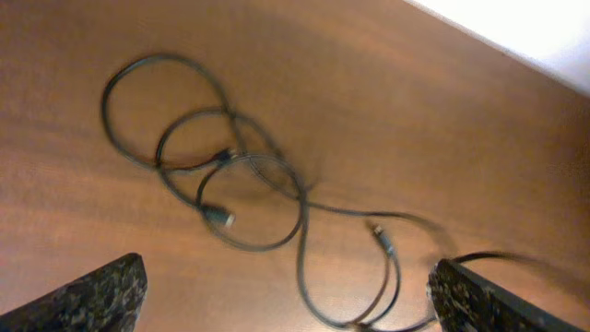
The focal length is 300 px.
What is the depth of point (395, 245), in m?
0.463
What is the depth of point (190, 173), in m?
0.365
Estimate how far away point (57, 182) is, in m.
0.313
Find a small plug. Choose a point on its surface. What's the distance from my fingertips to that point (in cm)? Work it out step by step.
Where the fingertips would meet: at (292, 272), depth ≈ 9.5 cm
Small plug: at (218, 215), depth ≈ 36.8 cm
Ahead = object depth - fingertip depth = 36.8 - 9.5 = 27.3 cm
Right of the fingertips ≈ -9.5 cm
Down from the fingertips ≈ 2.6 cm
Total distance = sqrt(ahead^2 + right^2 + down^2) = sqrt(27.3^2 + (-9.5)^2 + 2.6^2) = 29.0 cm
